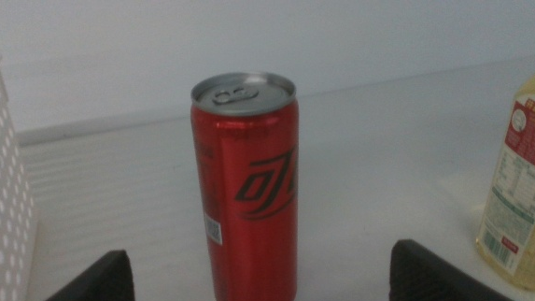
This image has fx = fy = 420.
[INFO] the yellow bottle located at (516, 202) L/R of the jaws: right
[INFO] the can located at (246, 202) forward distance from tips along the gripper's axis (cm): 9
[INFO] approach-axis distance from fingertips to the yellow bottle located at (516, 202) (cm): 15
